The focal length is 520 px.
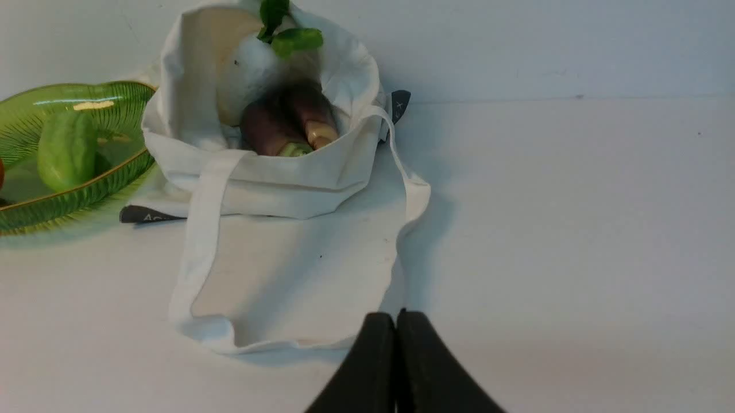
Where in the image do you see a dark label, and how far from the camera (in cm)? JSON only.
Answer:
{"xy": [147, 215], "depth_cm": 39.9}

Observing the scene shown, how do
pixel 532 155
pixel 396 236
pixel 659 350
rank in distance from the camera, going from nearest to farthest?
pixel 659 350
pixel 396 236
pixel 532 155

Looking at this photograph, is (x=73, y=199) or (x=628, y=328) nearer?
(x=628, y=328)

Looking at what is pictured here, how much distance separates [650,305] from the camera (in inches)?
12.70

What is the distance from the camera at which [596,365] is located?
0.313 feet

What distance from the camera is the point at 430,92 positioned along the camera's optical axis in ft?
1.815

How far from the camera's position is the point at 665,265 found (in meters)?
0.351

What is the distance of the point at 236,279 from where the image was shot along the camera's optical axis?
0.347 m

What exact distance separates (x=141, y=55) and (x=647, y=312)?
50.5 cm

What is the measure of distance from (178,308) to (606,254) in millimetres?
281

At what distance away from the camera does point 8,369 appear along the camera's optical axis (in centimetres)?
28.8

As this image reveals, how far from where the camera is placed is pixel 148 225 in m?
0.397

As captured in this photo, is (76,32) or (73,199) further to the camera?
(76,32)

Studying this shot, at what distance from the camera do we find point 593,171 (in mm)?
448

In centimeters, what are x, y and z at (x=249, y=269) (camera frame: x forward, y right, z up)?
(35.6, -8.0, -3.9)

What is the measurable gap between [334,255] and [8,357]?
0.658ft

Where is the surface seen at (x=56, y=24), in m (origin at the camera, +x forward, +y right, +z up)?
(0.510, -0.304, 0.185)

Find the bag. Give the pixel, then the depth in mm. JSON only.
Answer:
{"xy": [287, 183], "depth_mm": 373}

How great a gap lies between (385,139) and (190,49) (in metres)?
0.175
